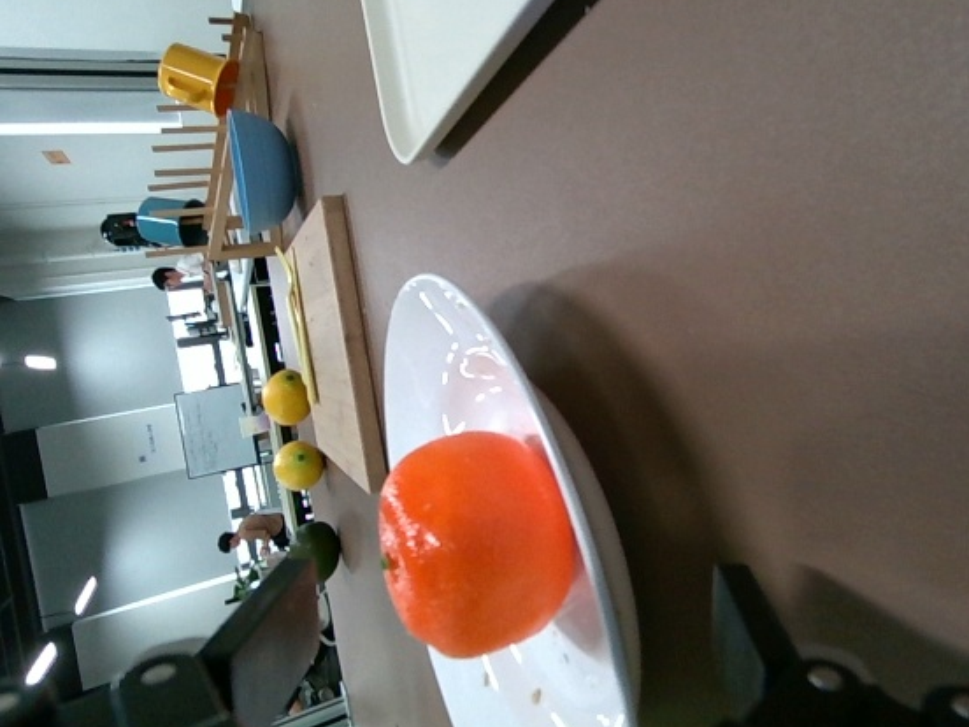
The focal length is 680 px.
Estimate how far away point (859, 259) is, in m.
0.125
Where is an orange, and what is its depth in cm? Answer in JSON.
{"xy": [474, 520], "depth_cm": 20.2}
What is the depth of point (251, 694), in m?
0.119
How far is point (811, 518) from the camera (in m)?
0.146
